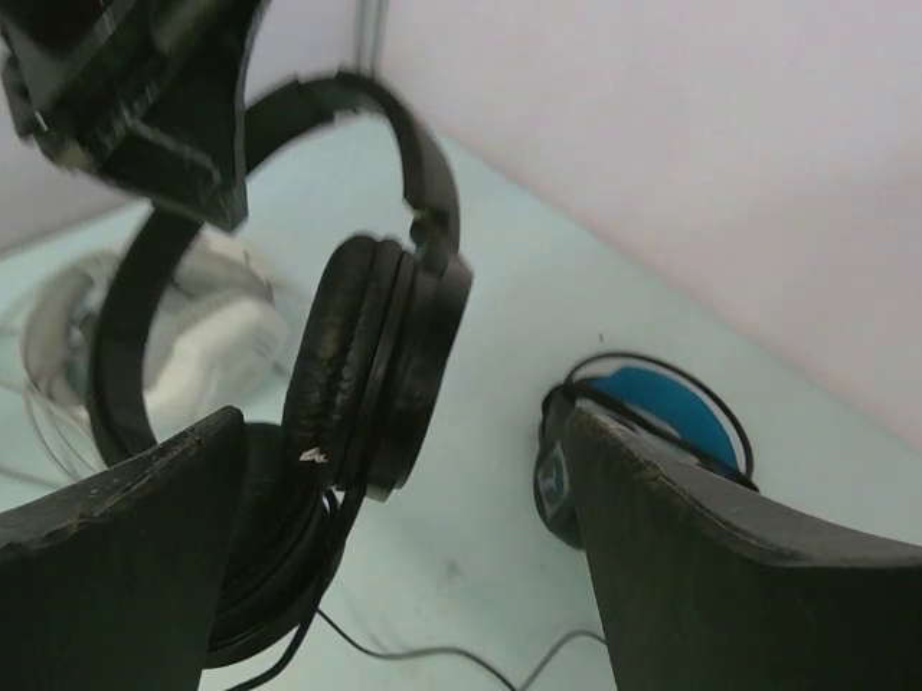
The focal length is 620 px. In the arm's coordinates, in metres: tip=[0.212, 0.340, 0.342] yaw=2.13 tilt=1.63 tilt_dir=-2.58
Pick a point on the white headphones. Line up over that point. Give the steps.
White headphones: pixel (216, 341)
Where the gripper would land: (403, 420)
Offset right in the image ≈ -0.113 m
Offset up in the image ≈ 0.219 m
Image right, in the arm's axes = (cos(yaw), sin(yaw)) = (cos(2.13), sin(2.13)) = (-0.531, 0.848)
Image up, in the arm's axes = (-sin(yaw), cos(yaw)) = (-0.848, -0.531)
Move = offset right × image right + offset up × image up = -0.113 × (-0.531, 0.848) + 0.219 × (-0.848, -0.531) = (-0.126, -0.212) m
New position = tip + move = (0.212, 0.340) + (-0.126, -0.212) = (0.086, 0.128) m
Distance to move = √((-0.126)² + (-0.212)²) = 0.247 m
Already lined up (within 0.02 m)? 0.247 ≥ 0.02, so no
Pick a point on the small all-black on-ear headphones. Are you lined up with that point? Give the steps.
Small all-black on-ear headphones: pixel (391, 298)
Where the gripper would land: (403, 420)
Offset right in the image ≈ -0.005 m
Offset up in the image ≈ 0.020 m
Image right, in the arm's axes = (cos(yaw), sin(yaw)) = (cos(2.13), sin(2.13)) = (-0.531, 0.848)
Image up, in the arm's axes = (-sin(yaw), cos(yaw)) = (-0.848, -0.531)
Move = offset right × image right + offset up × image up = -0.005 × (-0.531, 0.848) + 0.020 × (-0.848, -0.531) = (-0.014, -0.015) m
New position = tip + move = (0.212, 0.340) + (-0.014, -0.015) = (0.198, 0.325) m
Distance to move = √((-0.014)² + (-0.015)²) = 0.021 m
Lined up (within 0.02 m)? 0.021 ≥ 0.02, so no
